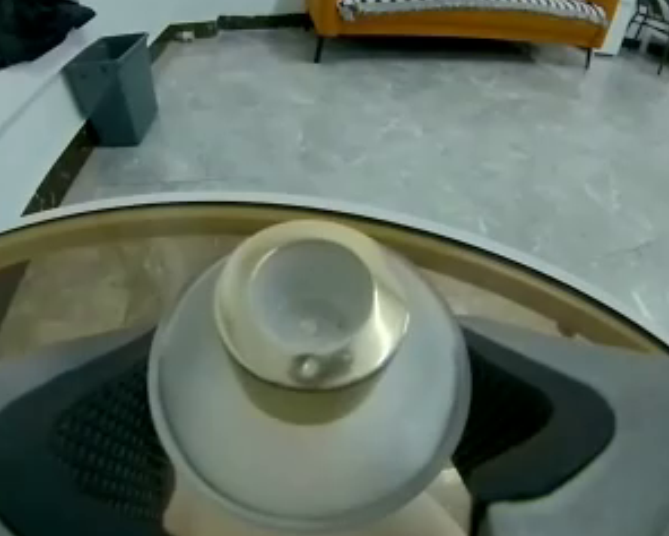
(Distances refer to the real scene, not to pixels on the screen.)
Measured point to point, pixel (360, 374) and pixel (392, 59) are 67.4 inches apart.
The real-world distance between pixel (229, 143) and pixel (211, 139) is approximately 2.6 inches.
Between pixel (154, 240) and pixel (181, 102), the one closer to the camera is pixel (154, 240).
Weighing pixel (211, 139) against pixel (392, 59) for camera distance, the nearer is pixel (211, 139).
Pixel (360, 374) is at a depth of 3.2 inches.
